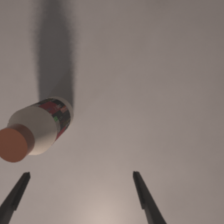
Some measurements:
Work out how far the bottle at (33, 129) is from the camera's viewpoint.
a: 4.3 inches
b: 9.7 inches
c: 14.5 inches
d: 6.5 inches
d
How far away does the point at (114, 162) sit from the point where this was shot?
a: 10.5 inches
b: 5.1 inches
a
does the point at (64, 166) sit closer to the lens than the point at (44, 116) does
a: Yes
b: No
b
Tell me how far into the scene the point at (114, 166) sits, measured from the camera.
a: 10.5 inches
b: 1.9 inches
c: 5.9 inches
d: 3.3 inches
a
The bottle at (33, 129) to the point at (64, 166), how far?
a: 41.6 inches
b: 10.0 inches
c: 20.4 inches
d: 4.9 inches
d
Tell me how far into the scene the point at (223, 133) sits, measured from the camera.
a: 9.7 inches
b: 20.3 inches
a
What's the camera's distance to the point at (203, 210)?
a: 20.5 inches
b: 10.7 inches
b
